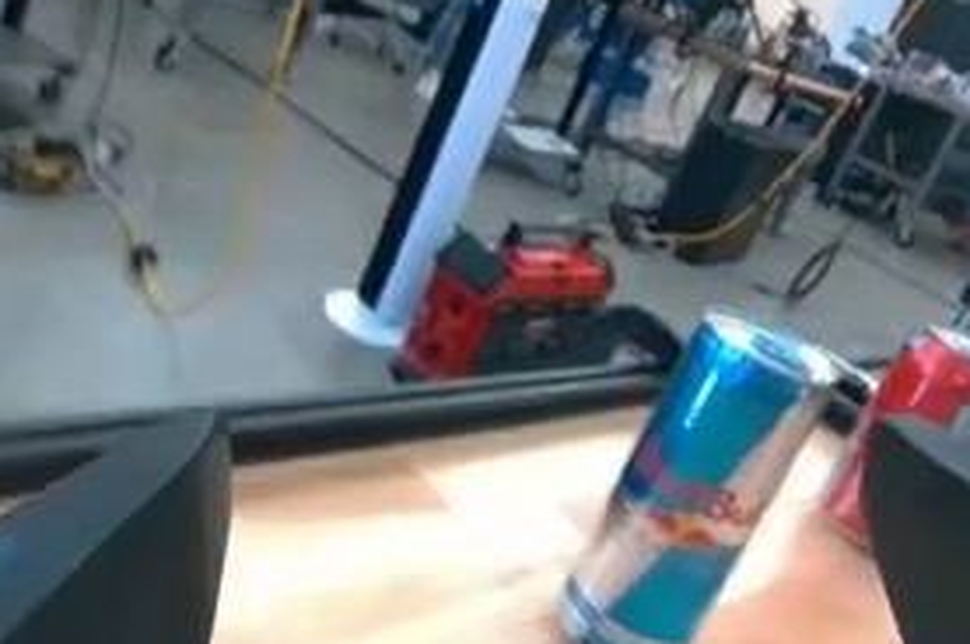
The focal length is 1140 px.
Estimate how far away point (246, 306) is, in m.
2.54
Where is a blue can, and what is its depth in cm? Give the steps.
Pixel: (730, 428)
Endpoints: (628, 465), (752, 530)
Apparent size = √((752 - 628)² + (530 - 465)²) = 140 px
Actual size ≈ 4.8 cm
Depth = focal length · actual size / apparent size = 1140 · 4.8 / 140 = 39.1 cm
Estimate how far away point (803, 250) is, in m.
5.01
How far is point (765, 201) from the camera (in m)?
4.57
